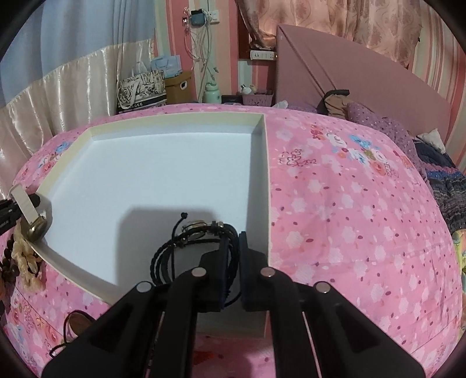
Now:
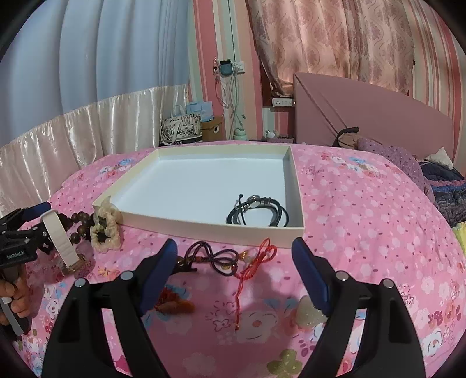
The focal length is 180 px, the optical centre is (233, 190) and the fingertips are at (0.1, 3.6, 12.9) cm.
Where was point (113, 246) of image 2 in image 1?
[36, 289]
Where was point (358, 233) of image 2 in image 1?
[357, 296]
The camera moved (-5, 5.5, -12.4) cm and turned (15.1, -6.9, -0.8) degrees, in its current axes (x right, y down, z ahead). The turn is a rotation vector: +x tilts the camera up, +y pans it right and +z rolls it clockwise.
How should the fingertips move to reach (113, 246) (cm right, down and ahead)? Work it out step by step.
Same point in image 1: (36, 289)
Lens distortion: too large to triangulate
Estimated depth ≈ 19.5 cm
Right of the camera ≈ -16.3 cm
Down from the camera ≈ 7.6 cm
Offset = (right, down, depth) − fingertips = (-16.3, 7.6, 19.5) − (0.1, 3.6, 12.9) = (-16.4, 4.0, 6.6) cm
If I closed now, would that point be between the fingertips? no
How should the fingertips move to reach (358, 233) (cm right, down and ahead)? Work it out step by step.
Same point in image 1: (357, 296)
Lens distortion: too large to triangulate
Estimated depth ≈ 18.3 cm
Right of the camera ≈ 15.8 cm
Down from the camera ≈ 5.5 cm
Offset = (right, down, depth) − fingertips = (15.8, 5.5, 18.3) − (0.1, 3.6, 12.9) = (15.7, 1.9, 5.4) cm
If I closed now, would that point be between the fingertips? no
